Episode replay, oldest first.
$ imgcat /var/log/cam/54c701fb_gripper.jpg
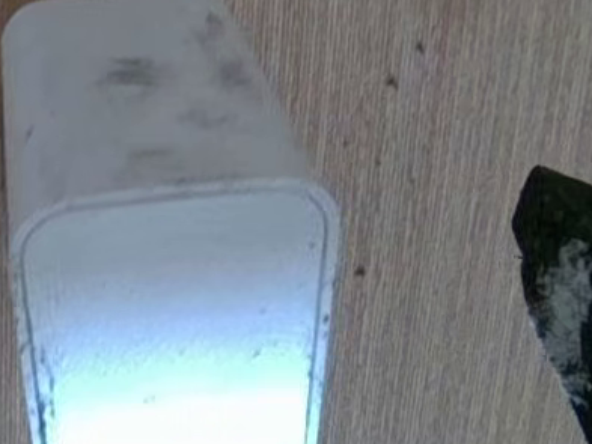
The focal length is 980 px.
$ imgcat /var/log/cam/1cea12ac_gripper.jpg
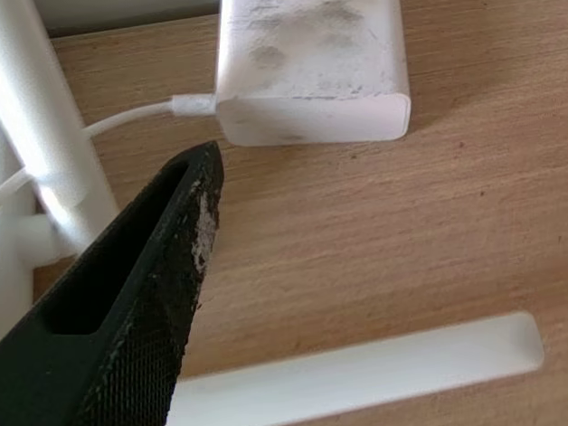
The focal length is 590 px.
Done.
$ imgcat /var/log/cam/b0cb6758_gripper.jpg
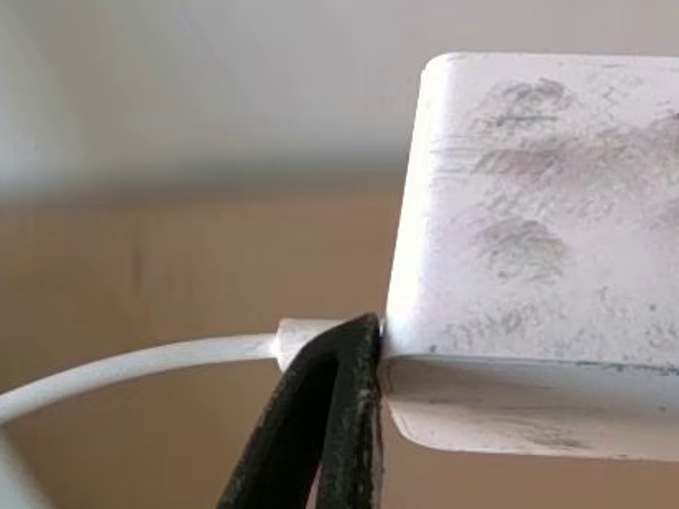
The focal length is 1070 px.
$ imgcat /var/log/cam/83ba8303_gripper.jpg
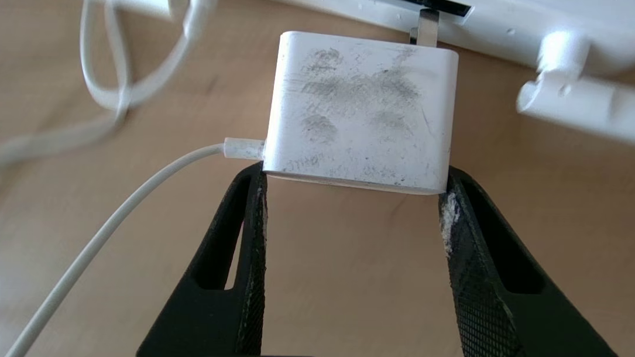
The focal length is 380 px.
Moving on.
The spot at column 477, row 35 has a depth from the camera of 14.8 centimeters.
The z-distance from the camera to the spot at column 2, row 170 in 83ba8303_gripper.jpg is 16.5 centimeters.
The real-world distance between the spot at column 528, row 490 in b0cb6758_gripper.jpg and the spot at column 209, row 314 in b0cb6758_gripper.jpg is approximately 13.2 centimeters.
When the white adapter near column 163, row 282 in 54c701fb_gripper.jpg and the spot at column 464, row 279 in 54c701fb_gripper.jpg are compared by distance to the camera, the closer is the white adapter near column 163, row 282 in 54c701fb_gripper.jpg.
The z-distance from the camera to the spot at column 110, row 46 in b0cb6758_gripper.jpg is 35.9 centimeters.
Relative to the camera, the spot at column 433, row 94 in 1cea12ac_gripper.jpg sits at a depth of 23.4 centimeters.
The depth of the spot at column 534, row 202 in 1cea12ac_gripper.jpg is 20.5 centimeters.
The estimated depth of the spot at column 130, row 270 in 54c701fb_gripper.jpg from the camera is 8.4 centimeters.
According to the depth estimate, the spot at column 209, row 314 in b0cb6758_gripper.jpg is 39.8 centimeters from the camera.
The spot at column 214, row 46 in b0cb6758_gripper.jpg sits 34.6 centimeters from the camera.
